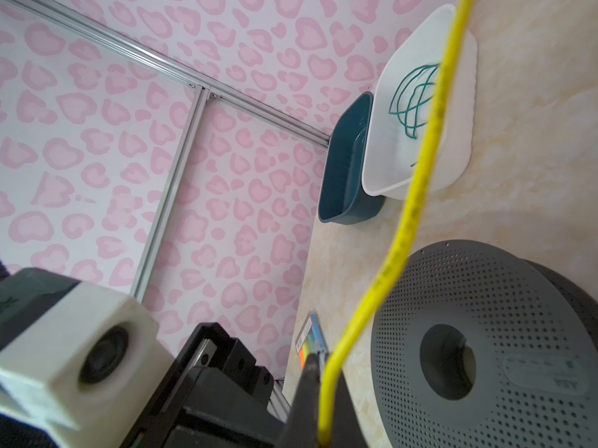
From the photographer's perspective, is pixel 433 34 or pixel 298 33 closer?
pixel 433 34

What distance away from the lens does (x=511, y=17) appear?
29.6 centimetres

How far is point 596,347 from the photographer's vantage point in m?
0.127

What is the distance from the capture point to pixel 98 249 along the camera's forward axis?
0.648 metres

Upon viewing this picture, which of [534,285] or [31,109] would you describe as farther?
[31,109]

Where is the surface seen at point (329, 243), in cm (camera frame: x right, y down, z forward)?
(7.8, 4.5, 61.8)

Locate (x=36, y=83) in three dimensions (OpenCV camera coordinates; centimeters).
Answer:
(-60.7, -30.8, 64.4)

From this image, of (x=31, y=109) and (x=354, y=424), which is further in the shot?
(x=31, y=109)

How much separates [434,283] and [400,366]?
8.7 centimetres

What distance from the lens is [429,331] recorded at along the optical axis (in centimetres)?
22.7

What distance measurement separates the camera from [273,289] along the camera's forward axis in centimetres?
77.7

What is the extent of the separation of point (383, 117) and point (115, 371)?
1.539 feet

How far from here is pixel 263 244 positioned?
78.3 centimetres

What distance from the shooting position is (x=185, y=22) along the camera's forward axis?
0.602m

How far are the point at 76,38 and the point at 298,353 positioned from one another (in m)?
0.908

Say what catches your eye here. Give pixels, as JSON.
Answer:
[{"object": "green cable", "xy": [414, 101]}]

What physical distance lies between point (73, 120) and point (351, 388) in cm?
83.7

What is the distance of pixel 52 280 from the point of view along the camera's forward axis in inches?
3.62
